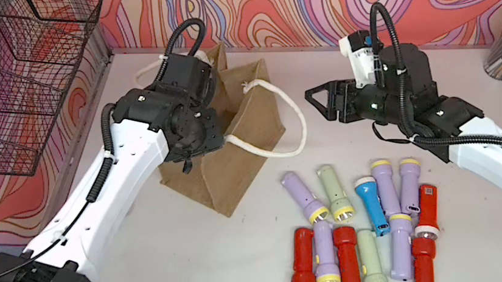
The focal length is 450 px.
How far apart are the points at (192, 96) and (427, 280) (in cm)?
54.8
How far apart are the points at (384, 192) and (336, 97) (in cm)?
31.8
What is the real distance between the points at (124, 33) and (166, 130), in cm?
77.6
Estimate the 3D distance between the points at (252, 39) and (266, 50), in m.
0.049
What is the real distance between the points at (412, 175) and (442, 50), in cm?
42.7
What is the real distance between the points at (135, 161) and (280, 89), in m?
0.390
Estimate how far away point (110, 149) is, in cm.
49.6
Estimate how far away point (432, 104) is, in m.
0.639
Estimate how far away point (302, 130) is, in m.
0.840
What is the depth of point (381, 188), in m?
0.934
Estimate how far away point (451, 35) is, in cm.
123.5
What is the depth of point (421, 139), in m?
0.596
